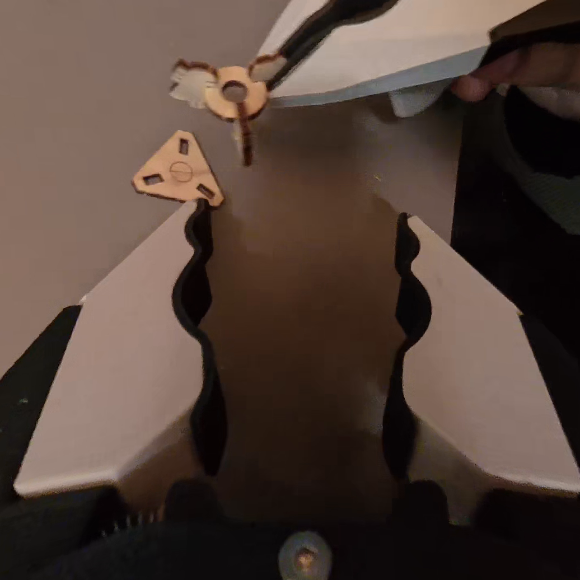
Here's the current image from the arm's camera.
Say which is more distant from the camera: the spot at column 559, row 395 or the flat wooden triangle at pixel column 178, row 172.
The flat wooden triangle at pixel column 178, row 172.
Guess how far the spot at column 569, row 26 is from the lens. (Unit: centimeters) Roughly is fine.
Approximately 12 cm.
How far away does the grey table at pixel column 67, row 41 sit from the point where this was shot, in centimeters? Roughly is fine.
Close to 15 cm.
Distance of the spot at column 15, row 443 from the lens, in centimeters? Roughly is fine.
Looks like 7 cm.
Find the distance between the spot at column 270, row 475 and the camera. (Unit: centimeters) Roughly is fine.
Roughly 14 cm.
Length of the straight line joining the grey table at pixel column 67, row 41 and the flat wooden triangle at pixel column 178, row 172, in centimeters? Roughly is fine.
That's roughly 6 cm.
